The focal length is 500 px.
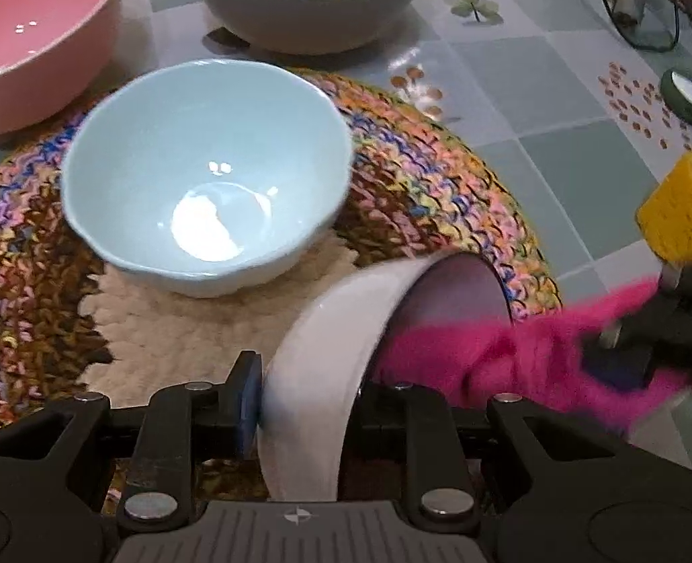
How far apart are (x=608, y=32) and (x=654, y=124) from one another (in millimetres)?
118

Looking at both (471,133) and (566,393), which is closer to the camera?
(566,393)

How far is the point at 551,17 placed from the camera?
15.11 inches

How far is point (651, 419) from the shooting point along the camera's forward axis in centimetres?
23.3

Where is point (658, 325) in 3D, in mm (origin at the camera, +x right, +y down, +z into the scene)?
(85, 13, 117)

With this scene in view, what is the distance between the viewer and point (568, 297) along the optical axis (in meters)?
0.26

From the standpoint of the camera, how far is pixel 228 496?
194 mm

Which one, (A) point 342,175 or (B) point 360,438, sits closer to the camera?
(B) point 360,438

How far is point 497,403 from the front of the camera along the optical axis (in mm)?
99

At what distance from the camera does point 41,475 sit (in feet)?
0.20

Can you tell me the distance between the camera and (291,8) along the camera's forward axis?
0.794 ft

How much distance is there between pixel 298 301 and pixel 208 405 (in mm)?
131

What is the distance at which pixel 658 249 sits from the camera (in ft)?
0.92

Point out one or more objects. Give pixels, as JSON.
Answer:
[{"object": "tilted white bowl", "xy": [328, 350]}]

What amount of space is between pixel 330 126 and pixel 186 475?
171mm

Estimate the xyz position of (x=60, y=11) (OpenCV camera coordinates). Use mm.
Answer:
(-196, -185, 272)

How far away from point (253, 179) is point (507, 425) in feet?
0.61

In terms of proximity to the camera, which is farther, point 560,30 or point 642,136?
point 560,30
